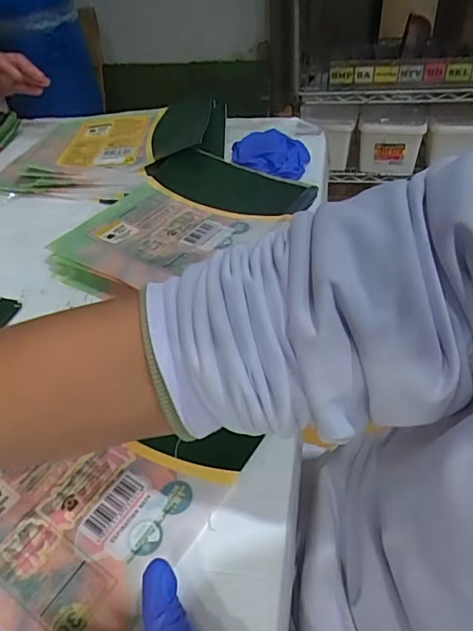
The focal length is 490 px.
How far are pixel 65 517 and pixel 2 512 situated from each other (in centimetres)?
4.4

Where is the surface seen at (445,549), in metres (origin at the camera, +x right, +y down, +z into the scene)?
(0.102, 0.114, 0.237)

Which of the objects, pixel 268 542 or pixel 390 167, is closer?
pixel 268 542

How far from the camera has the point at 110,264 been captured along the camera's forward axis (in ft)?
1.51

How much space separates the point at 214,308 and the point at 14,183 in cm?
49.2

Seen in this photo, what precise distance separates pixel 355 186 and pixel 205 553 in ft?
4.78

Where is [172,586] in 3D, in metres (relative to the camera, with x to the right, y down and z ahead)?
(-0.032, 0.136, 0.244)

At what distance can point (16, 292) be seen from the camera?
47.8 centimetres

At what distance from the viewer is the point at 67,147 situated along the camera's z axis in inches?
25.99

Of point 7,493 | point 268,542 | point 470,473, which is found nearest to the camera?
point 470,473

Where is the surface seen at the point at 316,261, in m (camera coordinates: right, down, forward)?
(0.034, -0.023, 0.206)

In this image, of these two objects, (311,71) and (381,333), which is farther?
(311,71)

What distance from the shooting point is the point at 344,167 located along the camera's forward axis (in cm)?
151.3

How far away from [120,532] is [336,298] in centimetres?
20.4

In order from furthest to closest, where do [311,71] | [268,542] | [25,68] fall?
[311,71] > [25,68] > [268,542]

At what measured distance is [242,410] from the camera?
234 mm

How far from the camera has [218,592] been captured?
0.27 m

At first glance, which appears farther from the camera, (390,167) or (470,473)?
(390,167)

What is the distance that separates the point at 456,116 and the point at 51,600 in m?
1.51

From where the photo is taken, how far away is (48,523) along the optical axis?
308 mm

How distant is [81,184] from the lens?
59.0 cm

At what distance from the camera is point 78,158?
2.141 feet

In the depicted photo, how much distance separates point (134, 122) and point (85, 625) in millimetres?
630
